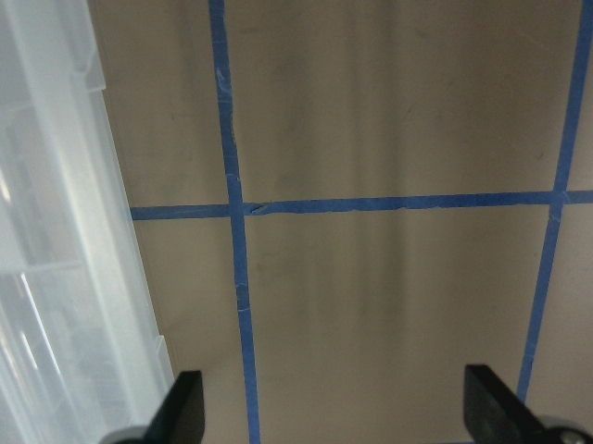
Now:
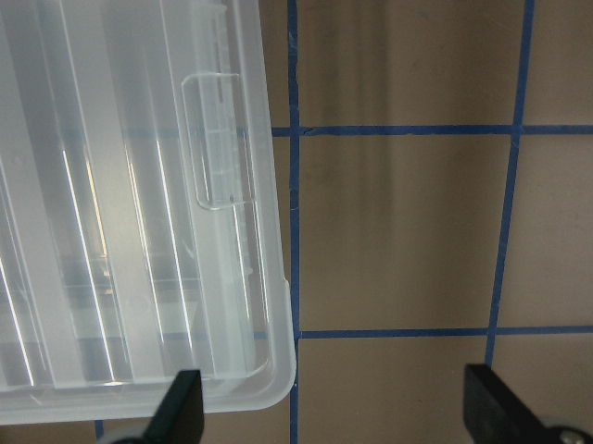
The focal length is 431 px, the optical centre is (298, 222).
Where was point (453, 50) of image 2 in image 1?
[470, 87]
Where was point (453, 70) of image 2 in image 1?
[469, 117]
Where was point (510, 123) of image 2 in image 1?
[550, 189]
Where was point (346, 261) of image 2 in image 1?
[319, 370]
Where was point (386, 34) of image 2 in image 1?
[367, 67]
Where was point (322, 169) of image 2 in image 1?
[280, 258]
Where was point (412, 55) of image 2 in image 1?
[407, 96]
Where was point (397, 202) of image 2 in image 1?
[386, 296]
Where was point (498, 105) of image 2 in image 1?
[533, 165]
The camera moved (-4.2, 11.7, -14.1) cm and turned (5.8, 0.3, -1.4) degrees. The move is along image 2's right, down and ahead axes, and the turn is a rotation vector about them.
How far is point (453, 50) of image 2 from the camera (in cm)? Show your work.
In image 1: (470, 87)
Lens distortion: small
With the camera's turn undone = (470, 87) rotated by (-5.8, -0.3, 1.4) degrees = (466, 138)
Parallax in y = 138 - 50 = 88 px
Pixels from centre = 138 - 222 = -84 px
Depth = (focal length × move down - pixels from centre × move ahead) / parallax = (431 × 11.7 - (-84) × (-14.1)) / 88 = (5042.7 - 1184.4) / 88 = 3858.3 / 88 = 43.8 cm
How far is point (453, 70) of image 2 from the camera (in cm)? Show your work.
In image 1: (469, 117)
Lens distortion: small
With the camera's turn undone = (469, 117) rotated by (-5.8, -0.3, 1.4) degrees = (465, 166)
Parallax in y = 166 - 70 = 96 px
Pixels from centre = 166 - 222 = -56 px
Depth = (focal length × move down - pixels from centre × move ahead) / parallax = (431 × 11.7 - (-56) × (-14.1)) / 96 = (5042.7 - 789.6) / 96 = 4253.1 / 96 = 44.3 cm
